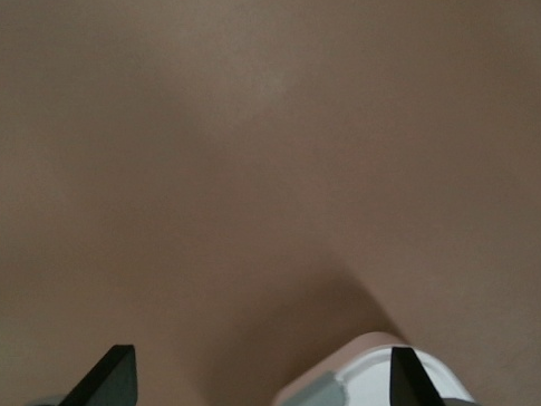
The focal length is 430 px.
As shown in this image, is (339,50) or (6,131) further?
(6,131)

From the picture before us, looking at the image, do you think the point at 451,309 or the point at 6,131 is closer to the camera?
the point at 451,309

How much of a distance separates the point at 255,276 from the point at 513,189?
0.340 m

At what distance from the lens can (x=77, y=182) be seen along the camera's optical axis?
22.70 inches

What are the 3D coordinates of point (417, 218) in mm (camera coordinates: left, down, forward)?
(-184, 19, 532)

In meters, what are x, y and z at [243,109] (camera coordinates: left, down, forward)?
(0.034, -0.118, 0.554)

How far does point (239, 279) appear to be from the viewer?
0.556 meters

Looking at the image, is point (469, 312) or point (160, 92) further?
point (160, 92)

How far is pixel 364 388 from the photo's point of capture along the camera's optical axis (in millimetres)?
387

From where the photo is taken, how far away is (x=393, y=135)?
0.535 m

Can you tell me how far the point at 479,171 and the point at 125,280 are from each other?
472mm

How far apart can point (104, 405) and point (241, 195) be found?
0.432 m

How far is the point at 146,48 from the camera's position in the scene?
0.566 metres

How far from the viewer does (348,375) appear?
1.285 ft

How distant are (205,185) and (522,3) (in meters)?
0.455

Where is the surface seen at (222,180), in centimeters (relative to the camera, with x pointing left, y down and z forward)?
(6.1, -2.9, 55.7)

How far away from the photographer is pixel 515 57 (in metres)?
0.518

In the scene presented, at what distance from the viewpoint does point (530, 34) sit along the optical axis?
0.516 meters

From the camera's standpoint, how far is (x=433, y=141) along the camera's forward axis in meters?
0.530

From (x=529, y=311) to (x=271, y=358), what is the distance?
0.328 metres

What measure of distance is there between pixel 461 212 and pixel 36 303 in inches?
22.24
